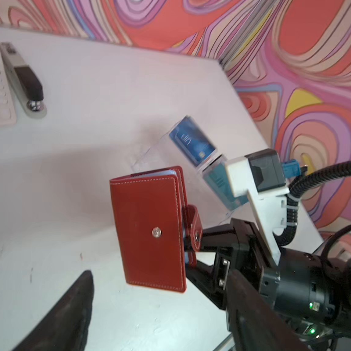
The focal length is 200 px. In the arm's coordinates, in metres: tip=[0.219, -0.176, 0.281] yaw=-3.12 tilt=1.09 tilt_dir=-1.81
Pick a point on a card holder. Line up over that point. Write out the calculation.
Card holder: at (148, 232)
Going straight down, the gripper lands at: (77, 298)
Error right in the image ~ 0.032 m
Error up in the image ~ 0.048 m
Image right, in the arm's axes = (cos(yaw), sin(yaw)) = (cos(-3.12), sin(-3.12)) = (-1.000, -0.022)
Image up, in the arm's axes = (-sin(yaw), cos(yaw)) = (0.022, -1.000)
Move = error right * image right + error up * image up = 0.032 * (-1.000, -0.022) + 0.048 * (0.022, -1.000) = (-0.031, -0.049) m
Target = tip + move = (0.219, -0.176) + (-0.031, -0.049) = (0.188, -0.225) m
Length of the move = sqrt((-0.031)**2 + (-0.049)**2) = 0.058 m
Lined up before the move (within 0.02 m)? 0.058 >= 0.02, so no
